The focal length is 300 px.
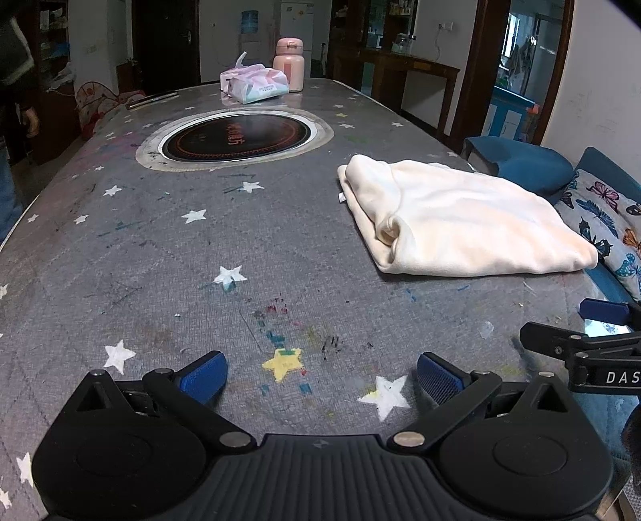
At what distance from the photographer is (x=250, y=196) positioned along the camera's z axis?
0.275 meters

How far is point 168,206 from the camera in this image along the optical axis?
0.260 m

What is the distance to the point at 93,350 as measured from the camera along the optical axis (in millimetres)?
148

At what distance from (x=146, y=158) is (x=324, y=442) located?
0.440m

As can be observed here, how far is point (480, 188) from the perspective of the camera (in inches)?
11.60

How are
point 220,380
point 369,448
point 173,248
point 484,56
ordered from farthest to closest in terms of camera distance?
point 484,56
point 173,248
point 220,380
point 369,448

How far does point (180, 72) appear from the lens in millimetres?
3249

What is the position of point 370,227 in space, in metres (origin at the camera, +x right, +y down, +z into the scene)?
(0.039, -0.043, 0.232)

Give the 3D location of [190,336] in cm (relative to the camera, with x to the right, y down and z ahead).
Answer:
(-8.0, 3.3, 16.6)

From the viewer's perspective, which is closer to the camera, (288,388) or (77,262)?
(288,388)

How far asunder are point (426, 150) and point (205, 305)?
0.401 meters

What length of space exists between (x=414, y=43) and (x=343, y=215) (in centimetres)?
287.0

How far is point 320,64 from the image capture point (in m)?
3.731

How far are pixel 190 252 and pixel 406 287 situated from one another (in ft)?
0.543

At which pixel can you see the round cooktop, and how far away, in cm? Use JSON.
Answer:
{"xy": [236, 138], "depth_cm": 40.4}

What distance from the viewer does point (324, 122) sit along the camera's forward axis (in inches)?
18.35

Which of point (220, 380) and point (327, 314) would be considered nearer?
point (220, 380)

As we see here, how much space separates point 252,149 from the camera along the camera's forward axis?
371 mm

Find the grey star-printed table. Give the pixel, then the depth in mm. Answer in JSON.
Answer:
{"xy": [160, 261], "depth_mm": 207}
